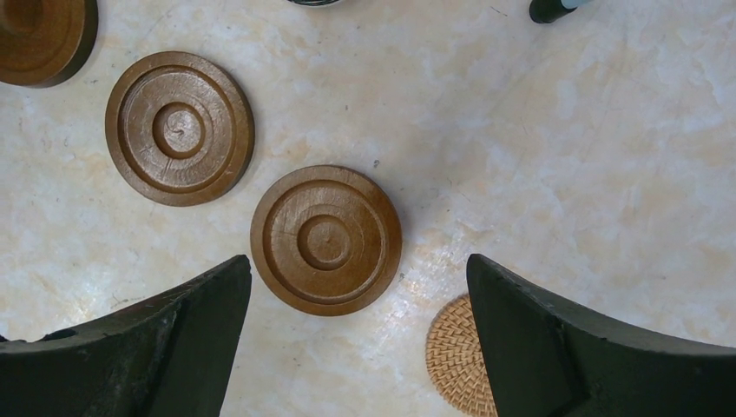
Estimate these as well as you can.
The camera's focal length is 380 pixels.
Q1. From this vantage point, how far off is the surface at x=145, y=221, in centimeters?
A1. It's 29.0 cm away.

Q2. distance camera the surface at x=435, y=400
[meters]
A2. It's about 0.288 m away.

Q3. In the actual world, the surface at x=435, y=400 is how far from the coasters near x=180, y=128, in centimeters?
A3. Roughly 28.0 cm.

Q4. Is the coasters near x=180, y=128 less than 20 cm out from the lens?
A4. no

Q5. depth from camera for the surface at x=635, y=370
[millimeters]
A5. Around 58 mm.

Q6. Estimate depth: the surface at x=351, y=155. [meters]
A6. 0.268 m.

